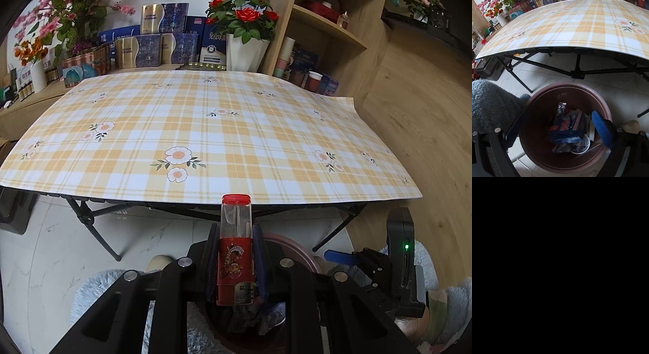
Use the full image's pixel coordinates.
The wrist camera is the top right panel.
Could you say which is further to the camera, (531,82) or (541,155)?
(531,82)

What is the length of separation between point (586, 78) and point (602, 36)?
0.567 metres

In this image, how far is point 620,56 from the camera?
90mm

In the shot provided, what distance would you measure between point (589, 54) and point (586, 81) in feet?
1.830

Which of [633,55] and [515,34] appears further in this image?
[515,34]

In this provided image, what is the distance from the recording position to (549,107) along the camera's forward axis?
34.2 centimetres

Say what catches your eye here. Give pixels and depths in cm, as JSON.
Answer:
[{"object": "white cup", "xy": [582, 147], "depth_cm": 27.1}]

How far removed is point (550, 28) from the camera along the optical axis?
0.159m

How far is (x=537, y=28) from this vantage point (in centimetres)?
18.4

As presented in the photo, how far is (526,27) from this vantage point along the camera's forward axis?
0.226 meters

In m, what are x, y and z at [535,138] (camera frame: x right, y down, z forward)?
(-0.086, 0.175, 0.275)

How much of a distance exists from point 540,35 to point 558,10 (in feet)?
0.678

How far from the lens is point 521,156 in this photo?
1.671 ft

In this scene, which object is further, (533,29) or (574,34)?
(533,29)

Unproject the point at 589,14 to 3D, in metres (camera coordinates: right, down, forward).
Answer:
(0.072, -0.180, 0.160)

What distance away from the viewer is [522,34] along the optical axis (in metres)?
0.196

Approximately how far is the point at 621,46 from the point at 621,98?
0.550 metres

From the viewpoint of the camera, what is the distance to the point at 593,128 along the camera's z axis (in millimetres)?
287
